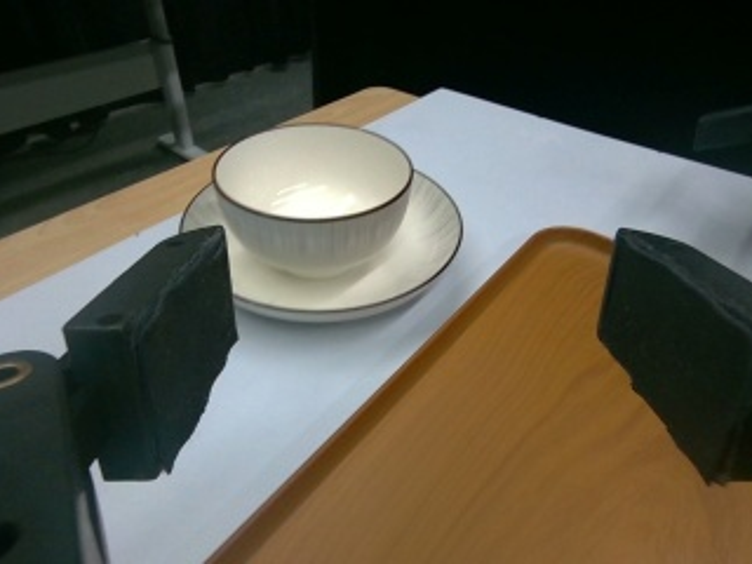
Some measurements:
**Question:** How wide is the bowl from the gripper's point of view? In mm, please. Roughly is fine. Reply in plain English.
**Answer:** My estimate is 104 mm.

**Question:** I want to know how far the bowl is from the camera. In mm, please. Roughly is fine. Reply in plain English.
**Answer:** Roughly 353 mm.

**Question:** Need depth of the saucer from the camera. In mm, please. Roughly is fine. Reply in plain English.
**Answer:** It's 323 mm away.

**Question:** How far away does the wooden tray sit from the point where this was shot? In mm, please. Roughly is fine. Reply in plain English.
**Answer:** Roughly 236 mm.

